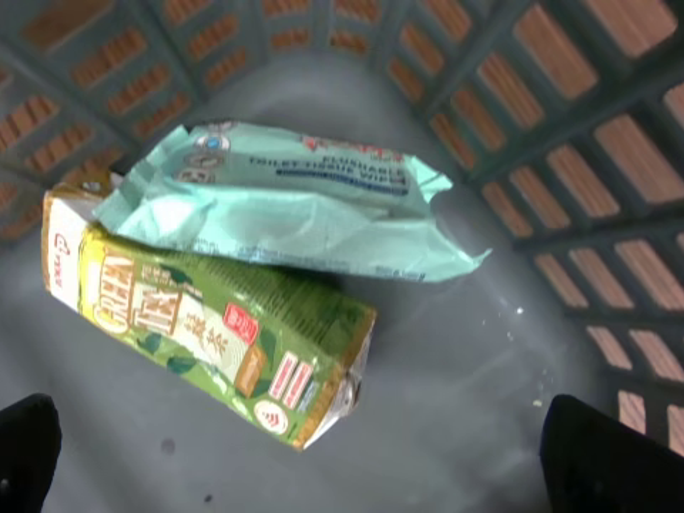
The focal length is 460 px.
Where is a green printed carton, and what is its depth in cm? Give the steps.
Location: (248, 328)
Endpoints: (43, 239), (358, 390)
Size in the image = √((358 − 43)² + (390 − 239)²) = 349 px
True size ≈ 13.8 cm
Depth = focal length × true size ÷ size in the image = 460 × 13.8 ÷ 349 = 18.2 cm
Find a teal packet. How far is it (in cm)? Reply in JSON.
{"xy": [257, 194], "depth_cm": 15.7}
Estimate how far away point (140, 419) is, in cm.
21.9
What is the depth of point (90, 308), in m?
0.195
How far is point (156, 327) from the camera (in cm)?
19.0
